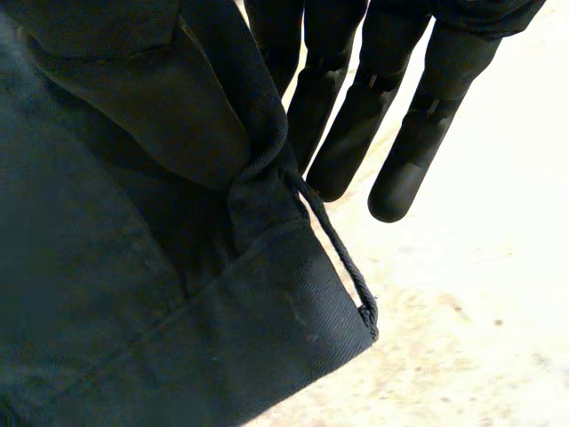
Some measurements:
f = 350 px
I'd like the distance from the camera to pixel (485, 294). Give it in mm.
586 mm
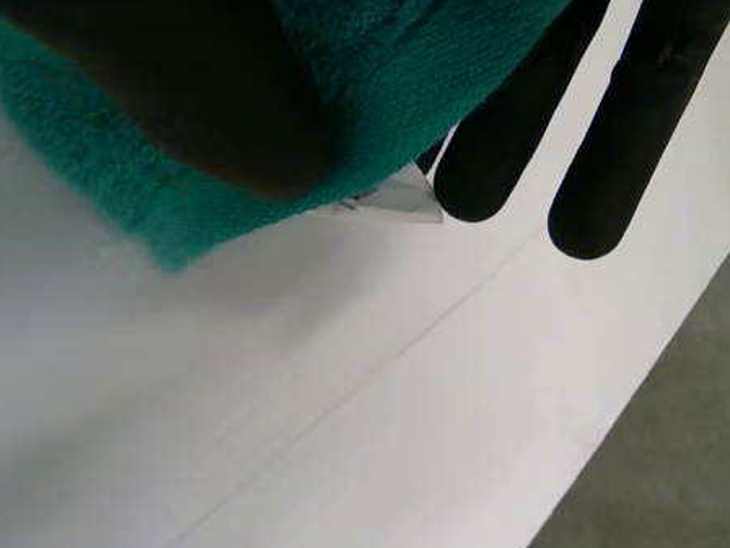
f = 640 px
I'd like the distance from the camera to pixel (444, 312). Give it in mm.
303 mm
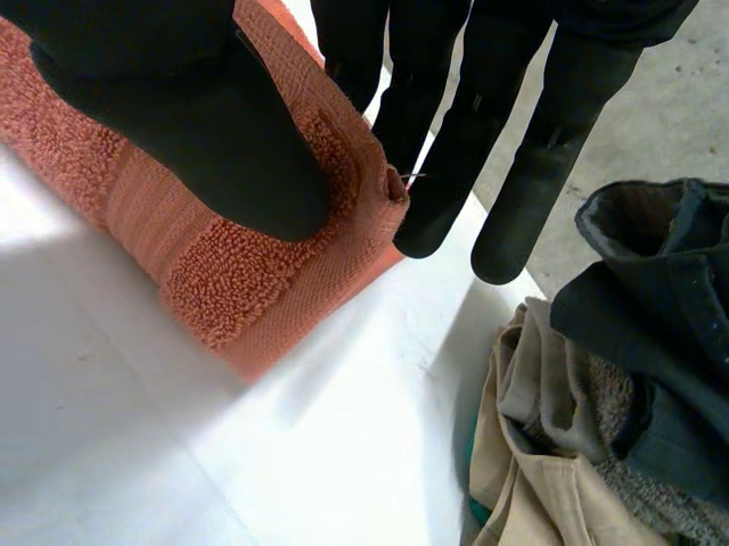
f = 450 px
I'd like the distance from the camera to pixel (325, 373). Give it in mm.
216 mm
